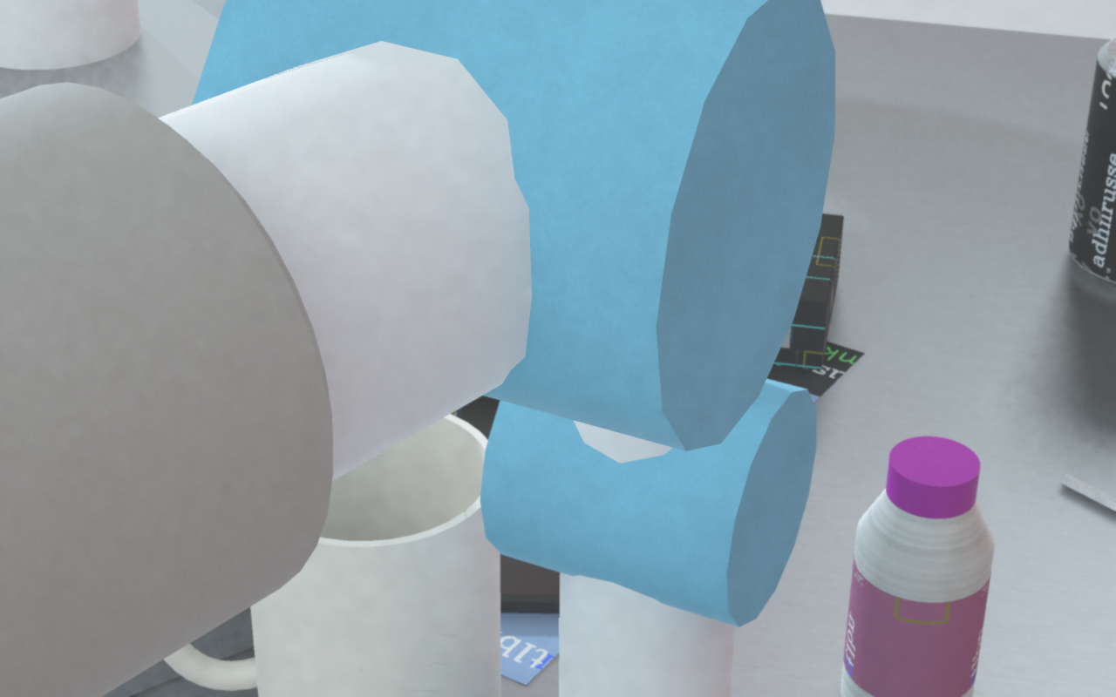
In this picture, how far from the camera is the mug at x=384, y=590? -> 24.9 in
Which one is farther, camera-wise: the spot at x=1083, y=376 or the spot at x=964, y=642? -> the spot at x=1083, y=376
How far does the camera sit from the bottle at x=920, y=578? -> 26.6 in
